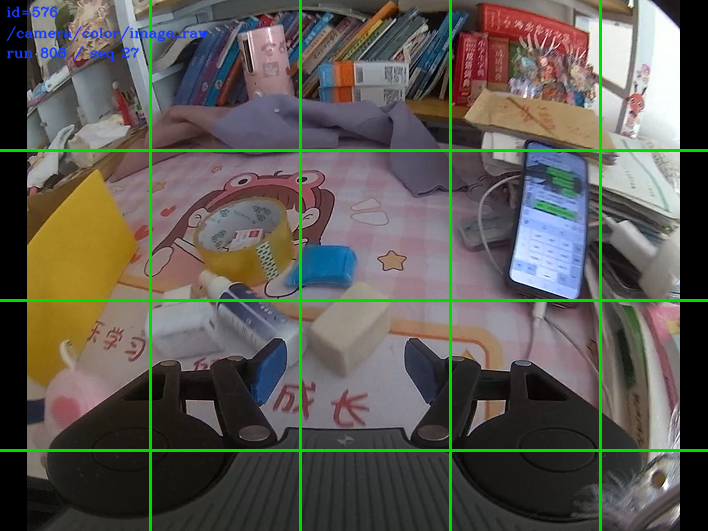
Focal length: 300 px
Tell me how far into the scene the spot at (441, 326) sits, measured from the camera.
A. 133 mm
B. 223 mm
B.
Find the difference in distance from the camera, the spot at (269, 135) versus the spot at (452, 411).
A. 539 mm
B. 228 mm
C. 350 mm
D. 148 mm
C.
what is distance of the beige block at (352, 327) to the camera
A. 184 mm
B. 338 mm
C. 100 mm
A.
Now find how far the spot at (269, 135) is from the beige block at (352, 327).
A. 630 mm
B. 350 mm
B.
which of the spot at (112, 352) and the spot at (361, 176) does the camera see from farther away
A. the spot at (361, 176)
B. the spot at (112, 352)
A.
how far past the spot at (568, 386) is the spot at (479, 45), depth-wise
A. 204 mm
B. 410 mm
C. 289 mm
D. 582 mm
A.
